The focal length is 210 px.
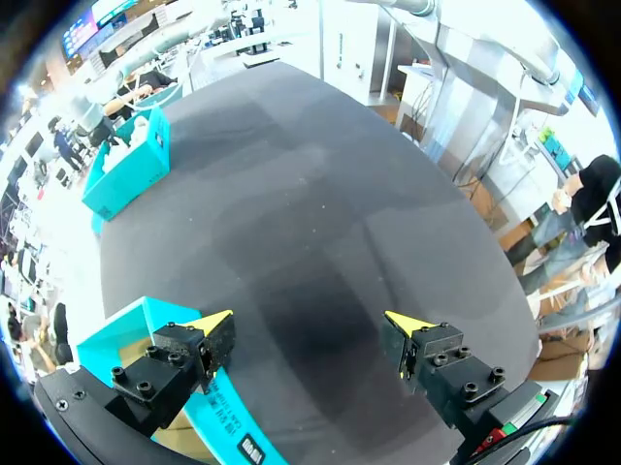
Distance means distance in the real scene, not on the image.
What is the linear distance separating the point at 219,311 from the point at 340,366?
22.5 cm

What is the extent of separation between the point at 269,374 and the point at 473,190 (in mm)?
1295

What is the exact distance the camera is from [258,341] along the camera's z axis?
0.30 m

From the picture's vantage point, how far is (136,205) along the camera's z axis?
44.0cm

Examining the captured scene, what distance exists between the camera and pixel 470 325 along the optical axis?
0.28 m

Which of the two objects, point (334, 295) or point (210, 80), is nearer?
point (334, 295)

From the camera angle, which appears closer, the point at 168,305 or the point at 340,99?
the point at 168,305

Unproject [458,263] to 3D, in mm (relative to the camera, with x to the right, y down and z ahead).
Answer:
(304, 54, 335)

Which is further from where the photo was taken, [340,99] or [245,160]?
[340,99]

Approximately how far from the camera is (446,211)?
1.263ft

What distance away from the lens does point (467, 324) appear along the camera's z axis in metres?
0.28

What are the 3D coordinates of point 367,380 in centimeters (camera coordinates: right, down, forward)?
(9.5, 23.2, 26.5)

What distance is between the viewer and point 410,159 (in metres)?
0.45

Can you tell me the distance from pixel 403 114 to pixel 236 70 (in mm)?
2910

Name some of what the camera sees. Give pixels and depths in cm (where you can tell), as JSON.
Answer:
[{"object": "shoe-filled box", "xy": [132, 170]}, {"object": "black tabletop", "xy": [320, 213], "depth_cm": 39.4}]

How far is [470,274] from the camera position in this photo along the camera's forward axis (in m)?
0.32

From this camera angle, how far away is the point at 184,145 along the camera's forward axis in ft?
1.73

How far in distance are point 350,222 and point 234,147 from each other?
14.60 inches
